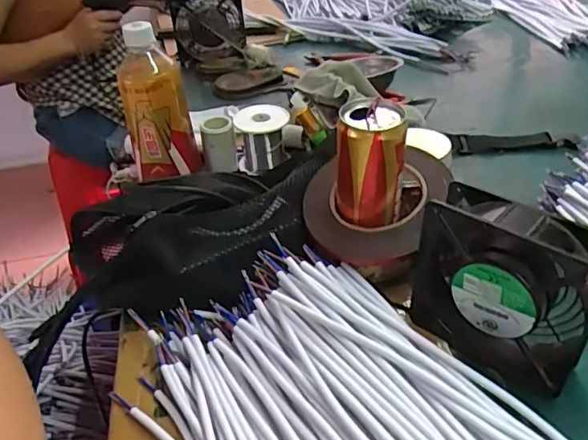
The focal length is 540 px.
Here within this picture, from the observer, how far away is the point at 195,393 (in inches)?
15.54

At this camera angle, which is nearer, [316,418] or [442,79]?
[316,418]

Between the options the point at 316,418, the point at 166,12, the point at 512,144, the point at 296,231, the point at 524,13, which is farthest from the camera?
the point at 166,12

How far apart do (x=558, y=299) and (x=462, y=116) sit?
1.407 ft

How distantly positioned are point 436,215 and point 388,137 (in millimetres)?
76

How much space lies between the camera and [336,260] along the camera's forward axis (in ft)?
1.522

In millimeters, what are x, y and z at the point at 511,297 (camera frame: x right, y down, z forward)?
(146, 52, 365)

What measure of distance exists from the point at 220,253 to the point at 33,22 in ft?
2.861

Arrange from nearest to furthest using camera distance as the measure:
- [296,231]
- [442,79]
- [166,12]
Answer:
[296,231] < [442,79] < [166,12]

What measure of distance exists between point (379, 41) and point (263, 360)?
71.4 cm

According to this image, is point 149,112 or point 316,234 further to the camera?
point 149,112

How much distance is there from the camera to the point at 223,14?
3.057 feet

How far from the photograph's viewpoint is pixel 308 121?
0.602m

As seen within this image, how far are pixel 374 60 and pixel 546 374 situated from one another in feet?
1.893

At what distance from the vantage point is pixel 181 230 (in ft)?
1.567

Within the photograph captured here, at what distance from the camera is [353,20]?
966 millimetres

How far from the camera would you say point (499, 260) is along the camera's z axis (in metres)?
0.373

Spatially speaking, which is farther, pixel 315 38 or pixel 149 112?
pixel 315 38

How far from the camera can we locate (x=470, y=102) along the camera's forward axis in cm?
78.5

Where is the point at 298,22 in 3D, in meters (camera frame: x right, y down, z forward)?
(0.009, -0.384, 1.039)

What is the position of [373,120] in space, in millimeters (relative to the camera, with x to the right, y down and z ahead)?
(64, -81, 434)

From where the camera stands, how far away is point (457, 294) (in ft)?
1.300

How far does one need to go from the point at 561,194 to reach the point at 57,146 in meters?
1.134
